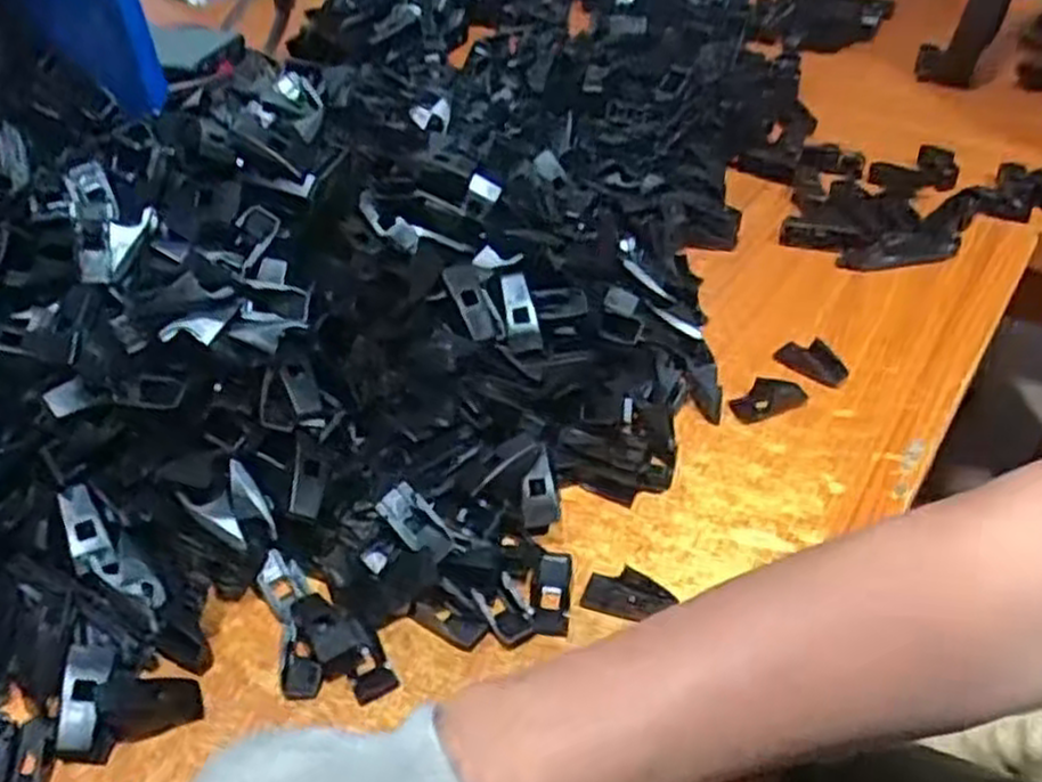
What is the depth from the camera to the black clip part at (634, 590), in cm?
40.2
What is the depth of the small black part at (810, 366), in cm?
50.9
